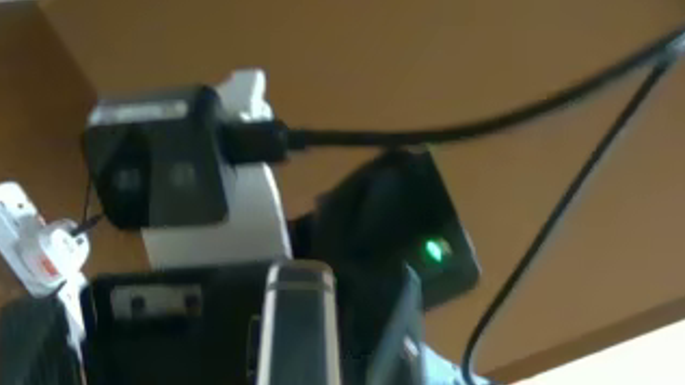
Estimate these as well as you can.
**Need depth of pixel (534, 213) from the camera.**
1020 mm

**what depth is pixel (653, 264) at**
1034 mm

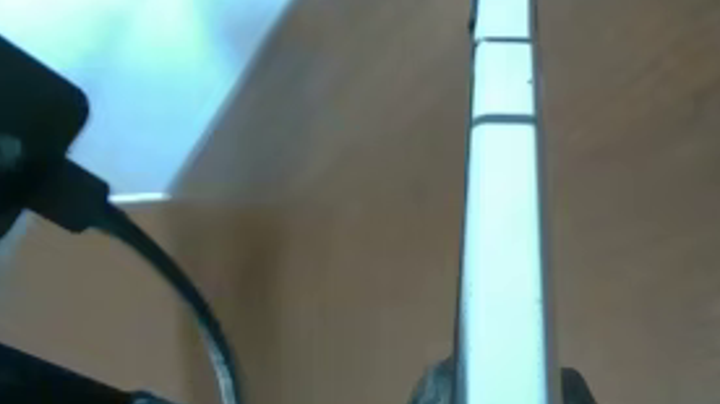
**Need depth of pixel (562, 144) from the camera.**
393 mm

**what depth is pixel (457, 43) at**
475 mm

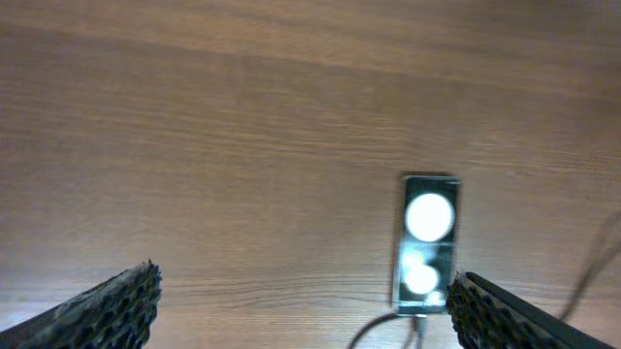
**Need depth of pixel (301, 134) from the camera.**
341 mm

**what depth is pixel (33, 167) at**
303 mm

